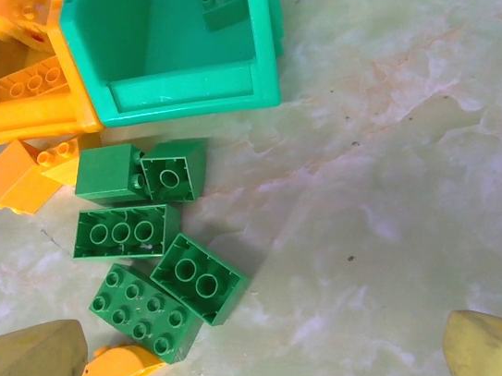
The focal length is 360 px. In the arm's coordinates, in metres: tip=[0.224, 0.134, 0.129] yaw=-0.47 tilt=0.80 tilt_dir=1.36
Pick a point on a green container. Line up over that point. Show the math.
Green container: pixel (168, 44)
Where the gripper would land: (317, 322)
Error right in the image: about -0.100 m
Error up in the image: about 0.210 m
Image right, in the arm's axes = (cos(yaw), sin(yaw)) = (cos(-0.47), sin(-0.47)) = (0.892, -0.453)
Image up, in the arm's axes = (-sin(yaw), cos(yaw)) = (0.453, 0.892)
Move = error right * image right + error up * image up = -0.100 * (0.892, -0.453) + 0.210 * (0.453, 0.892) = (0.006, 0.233) m
Target = tip + move = (0.224, 0.134) + (0.006, 0.233) = (0.230, 0.367) m
Length of the move = sqrt(0.006^2 + 0.233^2) = 0.233 m
Lined up before moving (within 0.02 m)? 0.233 >= 0.02, so no
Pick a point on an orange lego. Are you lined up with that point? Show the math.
Orange lego: pixel (15, 183)
Where the gripper would land: (317, 322)
Error right in the image: about -0.194 m
Error up in the image: about 0.093 m
Image right, in the arm's axes = (cos(yaw), sin(yaw)) = (cos(-0.47), sin(-0.47)) = (0.892, -0.453)
Image up, in the arm's axes = (-sin(yaw), cos(yaw)) = (0.453, 0.892)
Move = error right * image right + error up * image up = -0.194 * (0.892, -0.453) + 0.093 * (0.453, 0.892) = (-0.131, 0.171) m
Target = tip + move = (0.224, 0.134) + (-0.131, 0.171) = (0.093, 0.305) m
Length of the move = sqrt((-0.131)^2 + 0.171^2) = 0.215 m
Lined up (within 0.02 m)? 0.215 >= 0.02, so no
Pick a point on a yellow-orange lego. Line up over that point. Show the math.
Yellow-orange lego: pixel (57, 162)
Where the gripper would land: (317, 322)
Error right in the image: about -0.164 m
Error up in the image: about 0.106 m
Image right, in the arm's axes = (cos(yaw), sin(yaw)) = (cos(-0.47), sin(-0.47)) = (0.892, -0.453)
Image up, in the arm's axes = (-sin(yaw), cos(yaw)) = (0.453, 0.892)
Move = error right * image right + error up * image up = -0.164 * (0.892, -0.453) + 0.106 * (0.453, 0.892) = (-0.098, 0.169) m
Target = tip + move = (0.224, 0.134) + (-0.098, 0.169) = (0.126, 0.303) m
Length of the move = sqrt((-0.098)^2 + 0.169^2) = 0.195 m
Lined up before moving (within 0.02 m)? 0.195 >= 0.02, so no
